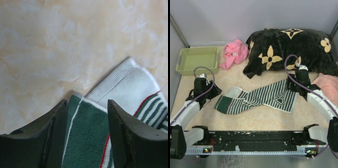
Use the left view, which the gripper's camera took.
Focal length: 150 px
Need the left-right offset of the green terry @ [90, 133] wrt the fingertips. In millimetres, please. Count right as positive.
+5
